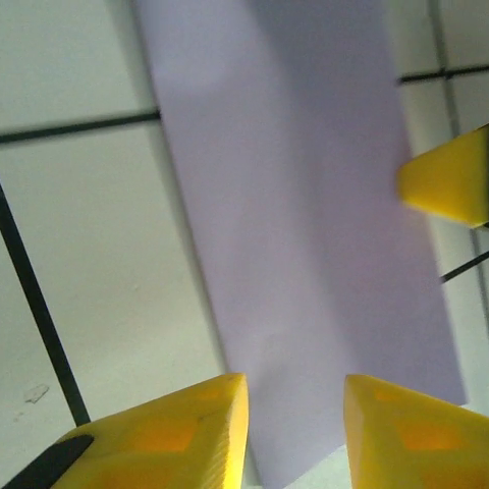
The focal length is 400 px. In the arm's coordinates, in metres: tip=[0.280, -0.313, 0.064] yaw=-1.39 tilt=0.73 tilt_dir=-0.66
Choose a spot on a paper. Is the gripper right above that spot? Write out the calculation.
Paper: pixel (277, 91)
Going straight down, the gripper lands at: (205, 345)
Error right in the image ≈ 0.027 m
Error up in the image ≈ 0.094 m
Image right, in the arm's axes = (cos(yaw), sin(yaw)) = (cos(-1.39), sin(-1.39)) = (0.180, -0.984)
Image up, in the arm's axes = (-sin(yaw), cos(yaw)) = (0.984, 0.180)
Move = error right × image right + error up × image up = 0.027 × (0.180, -0.984) + 0.094 × (0.984, 0.180) = (0.097, -0.010) m
Goal = tip + move = (0.280, -0.313) + (0.097, -0.010) = (0.377, -0.323) m
Distance to move = √(0.097² + (-0.010)²) = 0.098 m
Lined up (within 0.02 m)? 0.098 ≥ 0.02, so no
